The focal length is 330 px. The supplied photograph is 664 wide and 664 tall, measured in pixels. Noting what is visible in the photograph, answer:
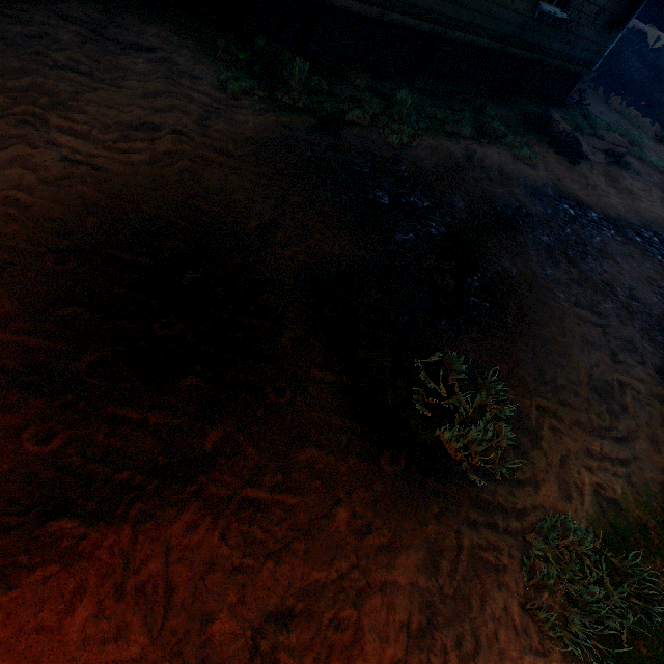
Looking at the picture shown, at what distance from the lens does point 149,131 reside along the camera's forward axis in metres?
3.86

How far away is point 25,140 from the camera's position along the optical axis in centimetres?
319

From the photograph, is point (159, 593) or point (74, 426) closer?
point (159, 593)

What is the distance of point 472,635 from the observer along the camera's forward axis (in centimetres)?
199

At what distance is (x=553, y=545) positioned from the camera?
2428 mm

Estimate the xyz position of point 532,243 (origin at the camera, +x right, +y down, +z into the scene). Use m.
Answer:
(3.07, -1.36, 5.08)

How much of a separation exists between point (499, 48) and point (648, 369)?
885 centimetres

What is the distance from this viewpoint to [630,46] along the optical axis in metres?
14.4

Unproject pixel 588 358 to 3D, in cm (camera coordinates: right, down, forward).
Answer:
(299, 31, 386)

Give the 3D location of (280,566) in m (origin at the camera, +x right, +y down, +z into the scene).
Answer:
(-0.30, 1.35, 1.91)

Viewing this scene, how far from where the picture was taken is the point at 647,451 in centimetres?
323

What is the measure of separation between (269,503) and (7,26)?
21.3 ft

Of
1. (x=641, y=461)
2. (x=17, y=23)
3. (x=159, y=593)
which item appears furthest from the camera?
(x=17, y=23)

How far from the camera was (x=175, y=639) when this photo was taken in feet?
5.33

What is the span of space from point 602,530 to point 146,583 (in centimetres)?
323

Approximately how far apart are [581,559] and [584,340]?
2.58 metres

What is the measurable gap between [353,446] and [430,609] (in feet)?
3.40

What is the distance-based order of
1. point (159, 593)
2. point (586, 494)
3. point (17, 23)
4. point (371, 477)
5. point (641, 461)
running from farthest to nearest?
point (17, 23) > point (641, 461) > point (586, 494) > point (371, 477) > point (159, 593)

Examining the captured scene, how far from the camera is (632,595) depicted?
2377 millimetres

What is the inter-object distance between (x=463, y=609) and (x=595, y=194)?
851 centimetres

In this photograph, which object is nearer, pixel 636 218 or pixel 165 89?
pixel 165 89

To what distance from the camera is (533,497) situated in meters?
2.63

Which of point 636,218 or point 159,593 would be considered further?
point 636,218
